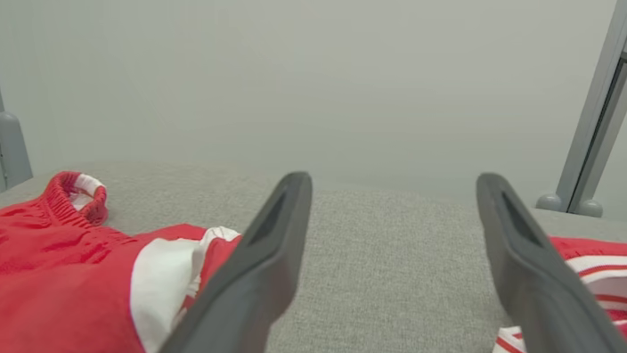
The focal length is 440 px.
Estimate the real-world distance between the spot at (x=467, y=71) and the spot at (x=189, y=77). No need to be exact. Approx. 439 mm
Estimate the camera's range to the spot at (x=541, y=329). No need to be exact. Approx. 65 mm
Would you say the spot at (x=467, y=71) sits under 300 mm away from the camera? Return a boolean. False
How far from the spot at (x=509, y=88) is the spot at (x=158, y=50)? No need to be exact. Approx. 550 mm
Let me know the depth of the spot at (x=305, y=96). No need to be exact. Approx. 706 mm
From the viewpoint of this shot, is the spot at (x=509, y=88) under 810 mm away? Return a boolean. True
